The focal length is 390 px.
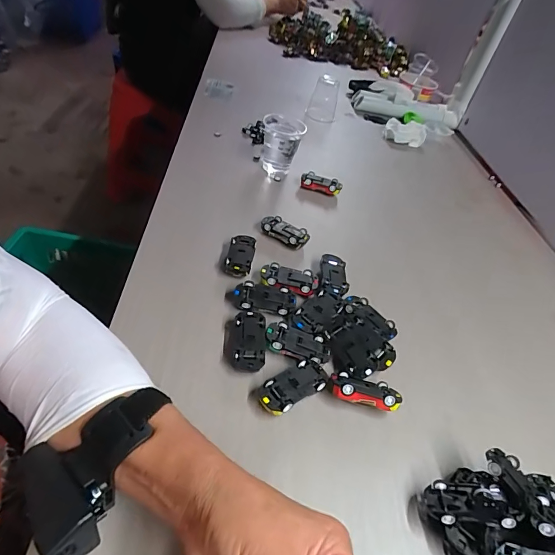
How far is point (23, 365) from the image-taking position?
0.904 feet

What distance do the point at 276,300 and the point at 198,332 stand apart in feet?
0.280

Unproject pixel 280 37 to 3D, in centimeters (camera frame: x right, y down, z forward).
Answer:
(0.9, -66.9, 109.1)

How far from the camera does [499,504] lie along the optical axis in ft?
0.910

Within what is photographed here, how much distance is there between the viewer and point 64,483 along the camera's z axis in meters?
0.239

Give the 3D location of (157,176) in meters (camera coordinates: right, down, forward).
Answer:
(-0.467, -0.393, 1.526)

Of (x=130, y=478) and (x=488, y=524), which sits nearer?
(x=130, y=478)

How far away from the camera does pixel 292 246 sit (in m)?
0.490

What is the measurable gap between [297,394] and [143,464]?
5.59 inches

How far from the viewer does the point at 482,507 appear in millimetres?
279

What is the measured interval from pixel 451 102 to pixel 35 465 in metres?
0.979

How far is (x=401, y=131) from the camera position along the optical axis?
2.561 ft

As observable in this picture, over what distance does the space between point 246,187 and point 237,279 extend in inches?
9.82

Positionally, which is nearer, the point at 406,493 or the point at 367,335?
the point at 406,493

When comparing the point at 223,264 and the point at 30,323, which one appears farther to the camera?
the point at 223,264

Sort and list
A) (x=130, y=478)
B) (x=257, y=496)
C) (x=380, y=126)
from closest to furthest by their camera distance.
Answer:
(x=257, y=496) < (x=130, y=478) < (x=380, y=126)

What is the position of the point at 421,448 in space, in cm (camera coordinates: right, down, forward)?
(12.6, 15.0, 34.3)

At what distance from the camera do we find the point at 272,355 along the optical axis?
0.376 metres

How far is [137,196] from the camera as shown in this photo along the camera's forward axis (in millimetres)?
1601

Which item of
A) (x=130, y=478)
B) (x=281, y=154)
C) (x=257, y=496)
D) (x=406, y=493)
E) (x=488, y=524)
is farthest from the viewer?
(x=281, y=154)

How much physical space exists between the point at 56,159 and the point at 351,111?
140.8 centimetres

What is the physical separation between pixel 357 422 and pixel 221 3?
1.168 metres

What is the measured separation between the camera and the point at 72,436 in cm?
25.5
